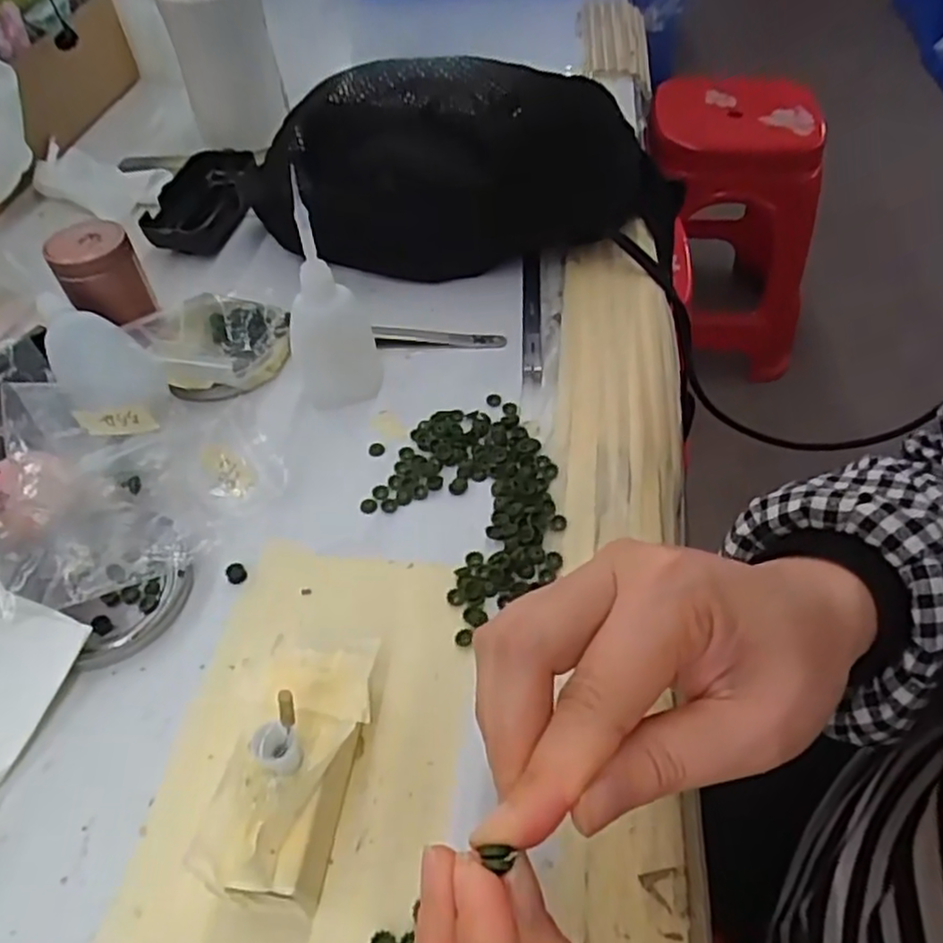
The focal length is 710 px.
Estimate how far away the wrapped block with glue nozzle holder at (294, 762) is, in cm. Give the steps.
Edges: (319, 648), (244, 904)
Actual span ≈ 9.5 cm
Span in the image = sqrt((319 - 244)^2 + (904 - 648)^2) = 267 px
Depth = focal length * actual span / span in the image = 710 * 9.5 / 267 = 25.3 cm
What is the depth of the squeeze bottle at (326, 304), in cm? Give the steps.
Edges: (290, 166), (360, 402)
Actual span ≈ 12.8 cm
Span in the image = sqrt((360 - 290)^2 + (402 - 166)^2) = 246 px
Depth = focal length * actual span / span in the image = 710 * 12.8 / 246 = 36.9 cm
